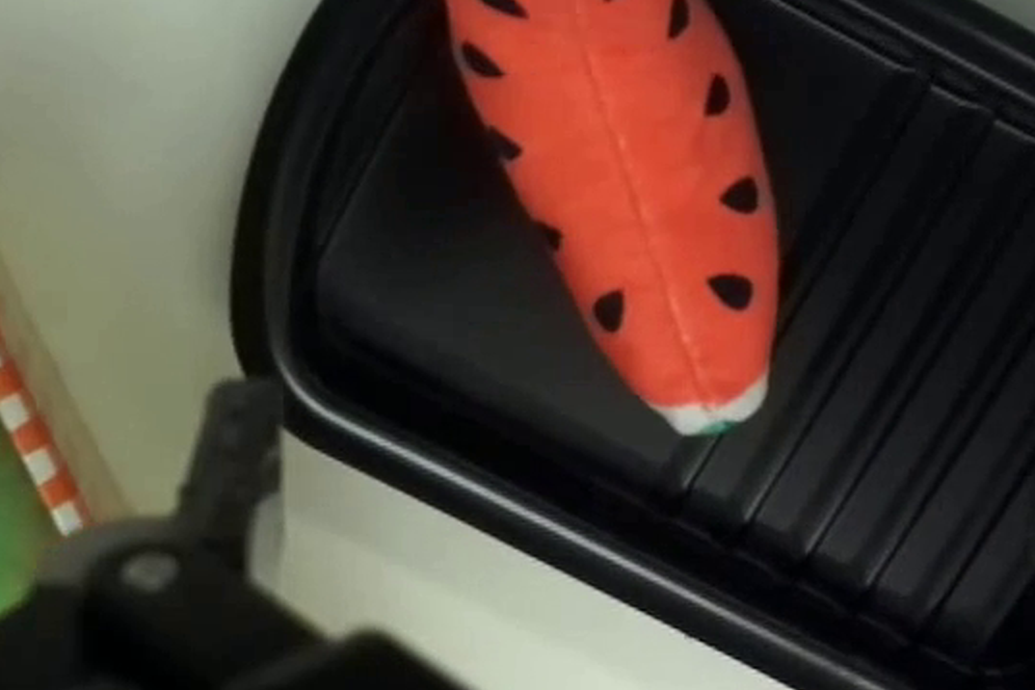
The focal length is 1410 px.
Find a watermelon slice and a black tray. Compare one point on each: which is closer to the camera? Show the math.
Watermelon slice: pixel (617, 130), depth ≈ 27.9 cm
Black tray: pixel (937, 266), depth ≈ 33.2 cm
Compare the depths: 27.9 < 33.2
Closer to the camera: watermelon slice
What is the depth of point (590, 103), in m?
0.277
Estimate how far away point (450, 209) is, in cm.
33.4
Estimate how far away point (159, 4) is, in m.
0.329
